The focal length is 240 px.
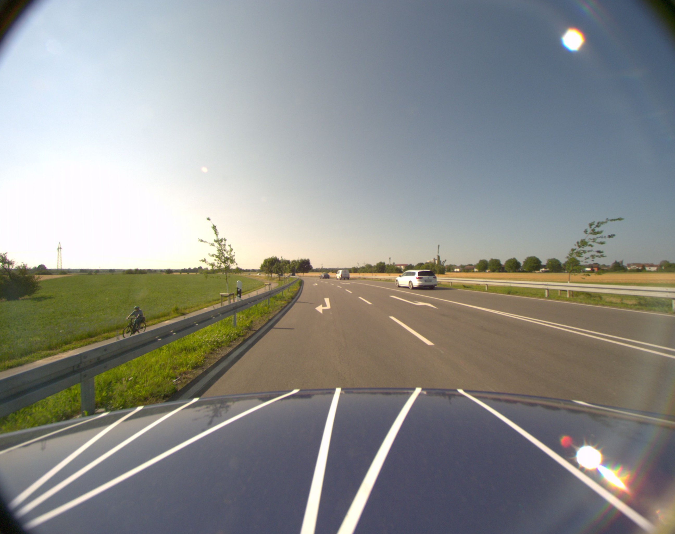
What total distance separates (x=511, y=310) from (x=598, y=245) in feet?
31.3

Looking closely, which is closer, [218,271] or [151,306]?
[218,271]

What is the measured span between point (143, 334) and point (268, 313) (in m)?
10.4

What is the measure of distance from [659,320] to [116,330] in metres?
25.1

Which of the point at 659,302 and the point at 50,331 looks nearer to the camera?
the point at 659,302

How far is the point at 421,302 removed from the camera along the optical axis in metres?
11.5

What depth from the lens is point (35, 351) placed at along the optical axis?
1097 centimetres

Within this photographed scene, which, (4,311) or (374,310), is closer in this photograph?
(374,310)

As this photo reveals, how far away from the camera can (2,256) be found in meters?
32.7

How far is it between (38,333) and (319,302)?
51.6 ft

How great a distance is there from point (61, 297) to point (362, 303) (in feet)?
148

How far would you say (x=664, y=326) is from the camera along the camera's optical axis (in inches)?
241

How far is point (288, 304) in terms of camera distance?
39.5 ft

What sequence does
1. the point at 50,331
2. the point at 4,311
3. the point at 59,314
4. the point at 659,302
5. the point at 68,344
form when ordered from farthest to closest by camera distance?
the point at 4,311
the point at 59,314
the point at 50,331
the point at 68,344
the point at 659,302

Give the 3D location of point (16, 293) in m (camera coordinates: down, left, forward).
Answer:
(3.27, 43.90, 32.30)

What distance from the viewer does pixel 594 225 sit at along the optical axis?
13450mm

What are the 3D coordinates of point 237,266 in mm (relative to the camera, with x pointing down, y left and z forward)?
(-195, 6148, 14453)

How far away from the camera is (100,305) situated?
26.2 meters

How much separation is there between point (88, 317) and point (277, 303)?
1854 cm

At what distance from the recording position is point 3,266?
107 ft

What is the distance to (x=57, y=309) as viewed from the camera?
2279 centimetres

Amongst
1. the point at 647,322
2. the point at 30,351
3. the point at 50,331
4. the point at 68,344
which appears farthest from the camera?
the point at 50,331

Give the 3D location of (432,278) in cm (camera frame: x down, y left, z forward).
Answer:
(57, -624, 1575)
